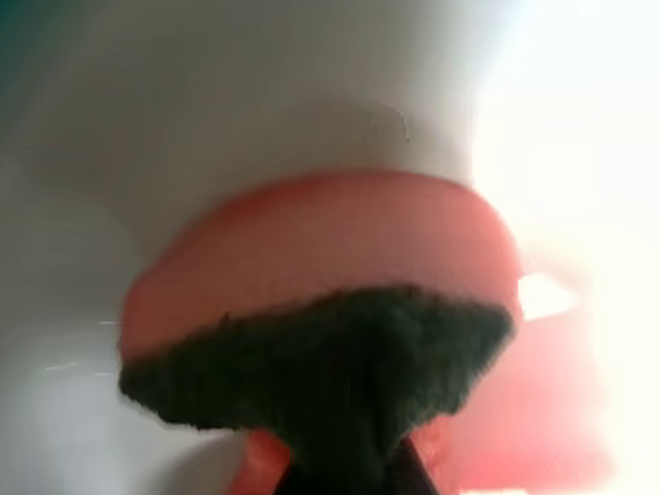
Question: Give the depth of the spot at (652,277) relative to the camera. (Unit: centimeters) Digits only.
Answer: 9.9

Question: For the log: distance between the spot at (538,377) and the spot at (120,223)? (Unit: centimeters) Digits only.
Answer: 7.3

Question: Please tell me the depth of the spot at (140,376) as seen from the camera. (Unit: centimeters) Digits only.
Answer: 10.0

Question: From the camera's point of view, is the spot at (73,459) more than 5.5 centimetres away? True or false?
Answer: true

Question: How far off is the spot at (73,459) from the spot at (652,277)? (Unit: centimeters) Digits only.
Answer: 10.3

